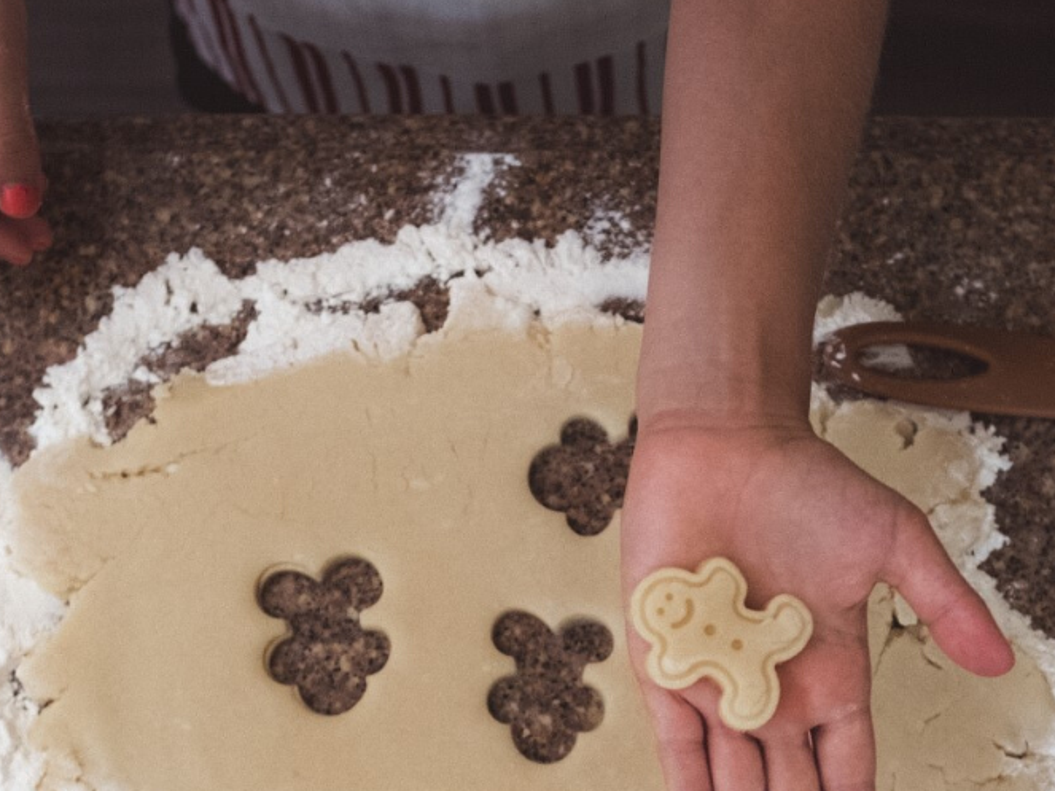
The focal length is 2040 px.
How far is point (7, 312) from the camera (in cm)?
78.1
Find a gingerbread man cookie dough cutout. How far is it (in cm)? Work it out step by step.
Pixel: (720, 637)
Opposite edges: (638, 586), (778, 675)
Span in the image = sqrt((778 - 638)**2 + (675 - 586)**2) = 166 px
Actual span ~ 5.3 cm
Distance = focal length * actual span / span in the image = 2040 * 5.3 / 166 = 65.1 cm
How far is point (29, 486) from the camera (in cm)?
76.5
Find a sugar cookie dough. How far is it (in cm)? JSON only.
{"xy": [420, 763], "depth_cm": 72.9}
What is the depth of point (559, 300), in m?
0.75
